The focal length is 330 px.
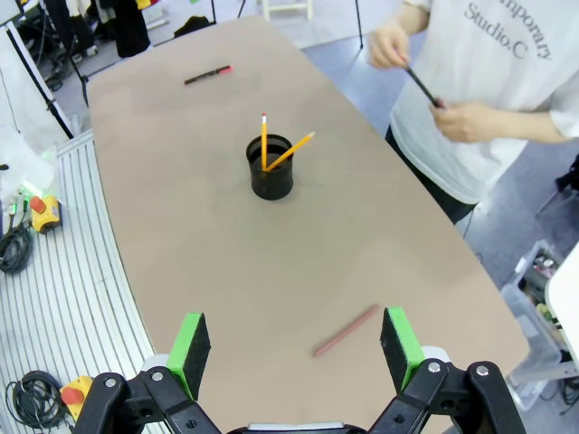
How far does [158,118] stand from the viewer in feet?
2.384

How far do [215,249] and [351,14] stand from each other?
293.5 centimetres

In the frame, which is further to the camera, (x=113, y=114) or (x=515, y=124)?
(x=113, y=114)

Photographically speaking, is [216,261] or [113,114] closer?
[216,261]

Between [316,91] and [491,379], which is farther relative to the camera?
[316,91]

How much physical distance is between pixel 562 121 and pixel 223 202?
677mm

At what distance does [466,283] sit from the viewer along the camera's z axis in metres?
0.552

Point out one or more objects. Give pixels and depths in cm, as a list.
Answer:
- pen holder [270, 168]: 54.6 cm
- reddish-pink pen [346, 332]: 51.6 cm

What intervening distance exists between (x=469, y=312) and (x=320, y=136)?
18.50 inches

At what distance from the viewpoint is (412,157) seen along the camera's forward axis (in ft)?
2.574

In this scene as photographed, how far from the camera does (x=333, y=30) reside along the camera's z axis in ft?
8.067

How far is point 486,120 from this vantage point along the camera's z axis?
0.469 m

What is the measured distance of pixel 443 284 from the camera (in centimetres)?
55.2

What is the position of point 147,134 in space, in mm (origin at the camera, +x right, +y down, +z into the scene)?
(-336, -217, 706)

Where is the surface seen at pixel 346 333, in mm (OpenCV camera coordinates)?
(94, 176, 516)

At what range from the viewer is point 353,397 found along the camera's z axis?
1.554 feet

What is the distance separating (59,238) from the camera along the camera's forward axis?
73.6 cm

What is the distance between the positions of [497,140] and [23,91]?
1.564 metres
